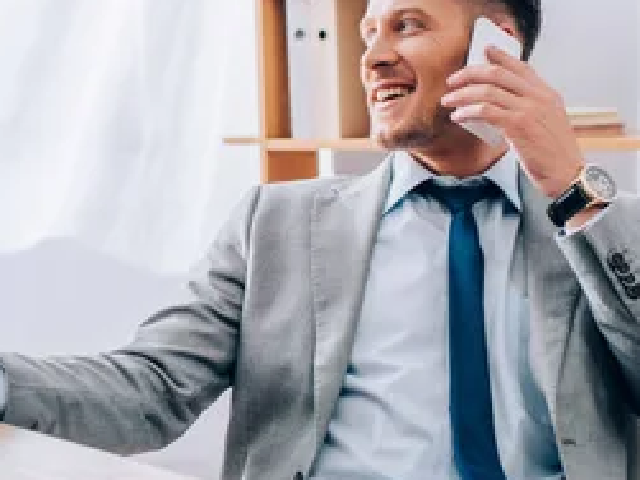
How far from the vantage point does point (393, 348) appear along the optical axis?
1.71m

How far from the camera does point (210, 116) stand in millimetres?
3379

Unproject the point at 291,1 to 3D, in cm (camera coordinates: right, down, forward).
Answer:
(-6, -53, 337)

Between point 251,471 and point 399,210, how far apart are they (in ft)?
1.16

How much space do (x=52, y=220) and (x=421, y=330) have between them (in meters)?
1.54

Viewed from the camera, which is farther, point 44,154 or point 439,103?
point 44,154

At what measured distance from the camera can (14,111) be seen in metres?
2.98

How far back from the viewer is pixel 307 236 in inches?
69.1

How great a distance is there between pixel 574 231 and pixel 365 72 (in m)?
0.41

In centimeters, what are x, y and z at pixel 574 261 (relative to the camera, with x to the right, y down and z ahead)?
(25, 2, 153)

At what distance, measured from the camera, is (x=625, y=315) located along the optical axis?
153 cm

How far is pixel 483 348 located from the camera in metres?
1.64

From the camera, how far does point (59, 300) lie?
10.3ft

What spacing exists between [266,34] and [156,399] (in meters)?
1.60

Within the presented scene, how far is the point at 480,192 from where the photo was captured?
5.74ft

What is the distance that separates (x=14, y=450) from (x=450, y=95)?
58cm

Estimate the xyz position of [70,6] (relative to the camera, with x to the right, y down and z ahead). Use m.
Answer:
(-0.51, -0.48, 3.06)

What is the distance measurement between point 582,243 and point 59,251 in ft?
5.87

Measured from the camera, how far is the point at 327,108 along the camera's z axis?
10.3 ft

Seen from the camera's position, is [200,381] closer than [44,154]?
Yes
